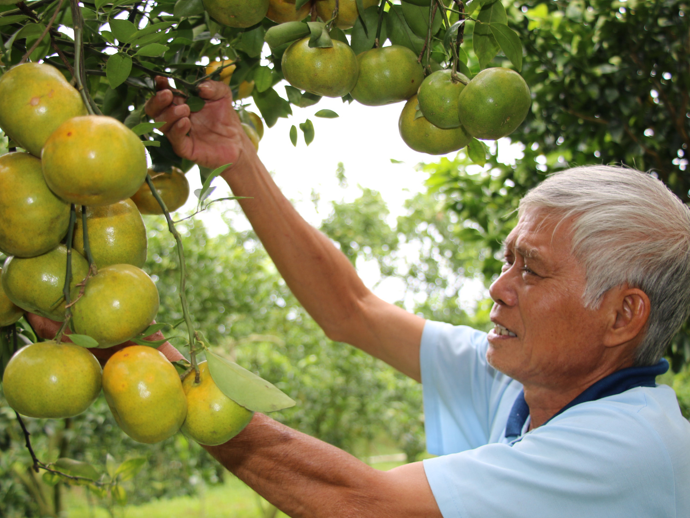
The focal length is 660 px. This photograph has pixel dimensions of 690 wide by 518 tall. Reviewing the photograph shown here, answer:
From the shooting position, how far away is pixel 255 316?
475 centimetres

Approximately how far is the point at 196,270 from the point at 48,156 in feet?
11.4

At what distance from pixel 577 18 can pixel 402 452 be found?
4108 millimetres

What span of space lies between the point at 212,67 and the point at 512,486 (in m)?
0.80

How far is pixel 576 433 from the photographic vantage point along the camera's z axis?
107cm

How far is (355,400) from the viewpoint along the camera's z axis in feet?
17.3

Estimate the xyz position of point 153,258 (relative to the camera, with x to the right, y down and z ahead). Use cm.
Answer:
(-107, 0, 371)

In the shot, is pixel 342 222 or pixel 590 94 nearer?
pixel 590 94

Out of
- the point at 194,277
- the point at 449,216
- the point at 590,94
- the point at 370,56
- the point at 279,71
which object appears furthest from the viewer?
the point at 449,216

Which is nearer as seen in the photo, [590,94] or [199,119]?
[199,119]

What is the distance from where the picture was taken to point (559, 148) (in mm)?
2262

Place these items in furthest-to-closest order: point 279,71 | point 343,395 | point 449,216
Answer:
point 449,216 > point 343,395 > point 279,71

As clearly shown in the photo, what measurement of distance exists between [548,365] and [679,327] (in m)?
0.35

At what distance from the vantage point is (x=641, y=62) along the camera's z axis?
6.77 ft

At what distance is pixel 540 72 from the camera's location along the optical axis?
211cm

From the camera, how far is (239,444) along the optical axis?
1019mm

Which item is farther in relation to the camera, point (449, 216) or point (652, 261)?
point (449, 216)

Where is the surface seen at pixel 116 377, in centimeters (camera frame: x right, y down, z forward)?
(-20, 10, 57)

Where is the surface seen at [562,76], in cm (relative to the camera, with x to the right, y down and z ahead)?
(69, -57, 210)

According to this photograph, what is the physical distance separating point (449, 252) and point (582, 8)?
5.96 metres

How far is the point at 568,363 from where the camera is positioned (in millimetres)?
1229

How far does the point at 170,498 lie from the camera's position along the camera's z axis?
16.0ft

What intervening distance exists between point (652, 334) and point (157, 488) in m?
4.57
